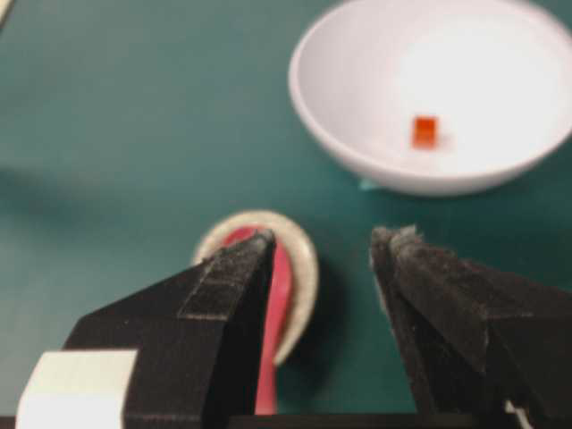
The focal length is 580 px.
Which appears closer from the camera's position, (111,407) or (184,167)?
(111,407)

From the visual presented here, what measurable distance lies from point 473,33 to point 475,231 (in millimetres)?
127

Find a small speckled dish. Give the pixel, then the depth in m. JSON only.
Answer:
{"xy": [304, 269], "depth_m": 0.293}

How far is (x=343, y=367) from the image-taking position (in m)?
0.284

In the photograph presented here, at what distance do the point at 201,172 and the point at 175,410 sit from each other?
0.307m

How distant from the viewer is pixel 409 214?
0.335 metres

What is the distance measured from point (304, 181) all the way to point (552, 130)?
14.0 centimetres

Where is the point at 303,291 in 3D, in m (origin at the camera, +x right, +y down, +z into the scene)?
(0.011, 0.034, 0.288)

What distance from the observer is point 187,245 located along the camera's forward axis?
0.336 metres

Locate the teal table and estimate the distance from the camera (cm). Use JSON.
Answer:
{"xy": [124, 117], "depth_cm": 40.4}

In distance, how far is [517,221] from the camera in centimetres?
32.7

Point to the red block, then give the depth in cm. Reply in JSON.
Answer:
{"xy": [424, 131], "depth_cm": 34.1}

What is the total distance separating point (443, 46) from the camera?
1.216ft

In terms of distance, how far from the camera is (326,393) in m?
0.277

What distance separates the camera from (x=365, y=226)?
0.333 metres

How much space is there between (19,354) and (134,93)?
0.201 metres

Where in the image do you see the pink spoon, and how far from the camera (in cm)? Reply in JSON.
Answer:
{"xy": [278, 295], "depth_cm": 29.1}

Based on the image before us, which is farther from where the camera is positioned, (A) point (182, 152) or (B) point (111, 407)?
(A) point (182, 152)

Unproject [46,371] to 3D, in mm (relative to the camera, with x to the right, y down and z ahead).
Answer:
(-31, 20, 76)

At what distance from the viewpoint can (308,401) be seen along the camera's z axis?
0.904 ft

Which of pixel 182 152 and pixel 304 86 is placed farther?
pixel 182 152

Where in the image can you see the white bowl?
[357,147]
